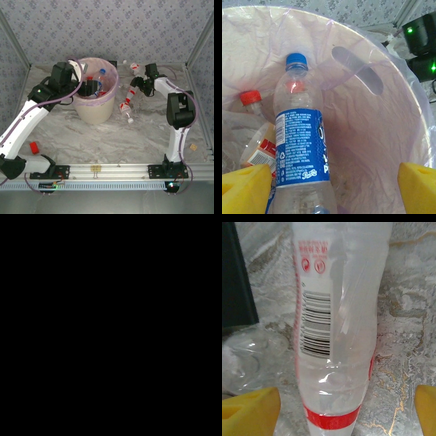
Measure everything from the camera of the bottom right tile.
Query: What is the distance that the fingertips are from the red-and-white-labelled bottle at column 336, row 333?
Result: Roughly 3.4 centimetres.
